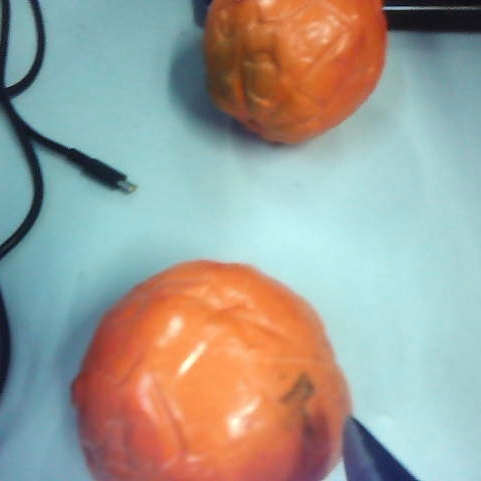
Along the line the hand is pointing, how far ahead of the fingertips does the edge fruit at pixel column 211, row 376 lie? Around 0.011 metres forward.
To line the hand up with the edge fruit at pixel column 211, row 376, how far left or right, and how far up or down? Jog 0.010 metres to the right and 0.003 metres up.
